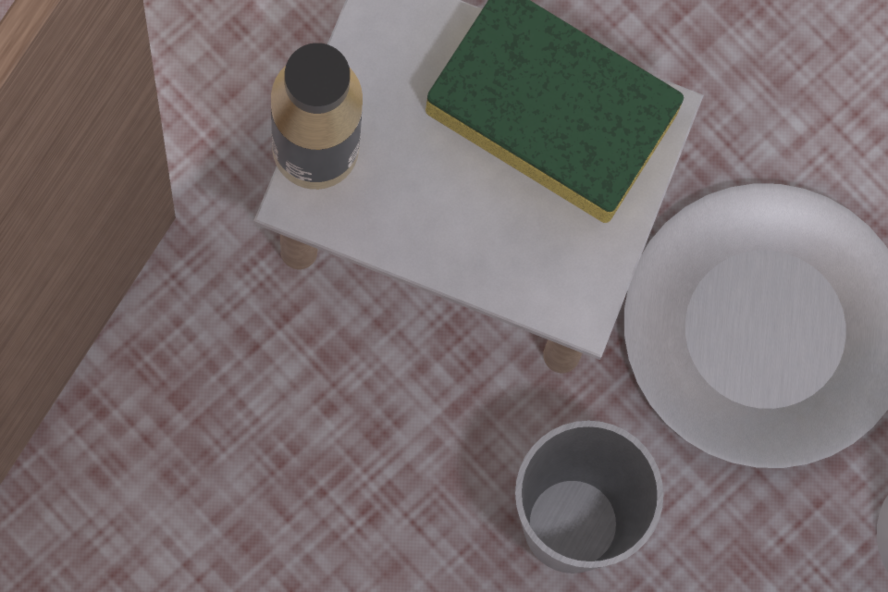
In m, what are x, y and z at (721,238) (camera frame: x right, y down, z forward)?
(0.144, -0.030, 1.798)

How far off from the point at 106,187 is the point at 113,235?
0.288ft

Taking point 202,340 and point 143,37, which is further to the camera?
point 202,340

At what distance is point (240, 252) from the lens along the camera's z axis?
1.80m

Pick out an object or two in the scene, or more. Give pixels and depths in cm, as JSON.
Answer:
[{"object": "plate", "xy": [762, 326], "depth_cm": 179.5}, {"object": "cup", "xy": [587, 496], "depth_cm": 177.3}]

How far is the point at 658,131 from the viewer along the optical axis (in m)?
1.68

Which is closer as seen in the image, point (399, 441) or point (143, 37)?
point (143, 37)

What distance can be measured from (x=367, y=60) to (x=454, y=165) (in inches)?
2.69

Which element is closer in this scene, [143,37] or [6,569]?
[143,37]

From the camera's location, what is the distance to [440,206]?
1703 mm

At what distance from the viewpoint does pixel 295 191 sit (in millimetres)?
1702

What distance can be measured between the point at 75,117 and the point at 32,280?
13.7 centimetres

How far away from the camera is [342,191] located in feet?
5.59

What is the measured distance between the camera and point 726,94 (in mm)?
1824

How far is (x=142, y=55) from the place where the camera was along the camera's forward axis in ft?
4.84

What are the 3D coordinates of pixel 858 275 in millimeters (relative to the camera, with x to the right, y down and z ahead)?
(215, -11, 1796)

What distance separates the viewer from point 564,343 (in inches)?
66.67

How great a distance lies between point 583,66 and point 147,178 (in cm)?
22.0
